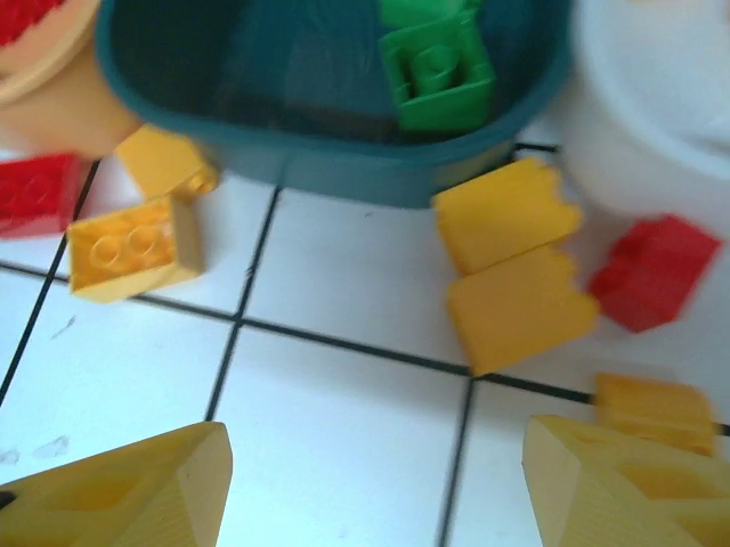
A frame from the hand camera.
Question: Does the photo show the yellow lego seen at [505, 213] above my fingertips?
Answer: yes

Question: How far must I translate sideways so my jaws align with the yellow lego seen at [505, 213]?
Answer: 2 inches right

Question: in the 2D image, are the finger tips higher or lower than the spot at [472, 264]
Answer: lower

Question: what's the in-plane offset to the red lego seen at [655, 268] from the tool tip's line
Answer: 4 inches right, 0 inches up

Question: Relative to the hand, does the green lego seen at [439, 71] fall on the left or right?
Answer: right

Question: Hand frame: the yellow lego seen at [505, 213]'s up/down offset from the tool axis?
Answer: 1 inch up

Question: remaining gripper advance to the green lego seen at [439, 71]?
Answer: 4 inches

